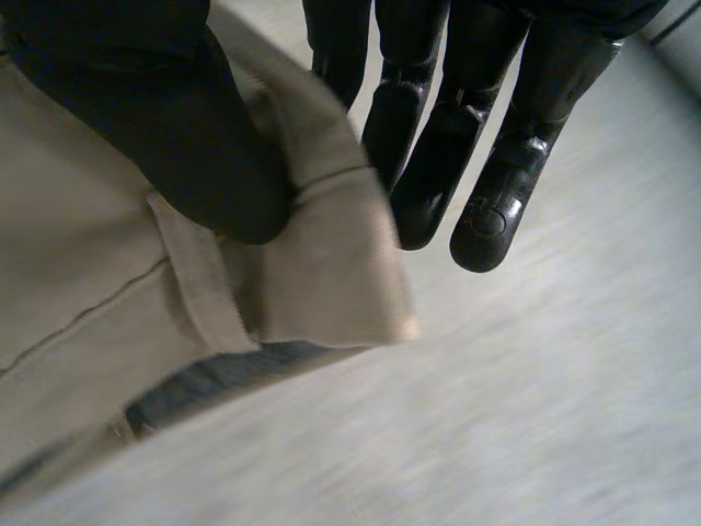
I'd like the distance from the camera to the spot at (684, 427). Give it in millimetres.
642 millimetres

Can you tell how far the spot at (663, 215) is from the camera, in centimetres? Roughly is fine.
79 centimetres

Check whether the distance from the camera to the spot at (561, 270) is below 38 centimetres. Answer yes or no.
no

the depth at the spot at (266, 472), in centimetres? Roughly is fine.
50 centimetres

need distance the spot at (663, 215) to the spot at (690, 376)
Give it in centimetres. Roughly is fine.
29 centimetres

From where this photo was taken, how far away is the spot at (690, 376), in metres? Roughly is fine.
0.68 metres

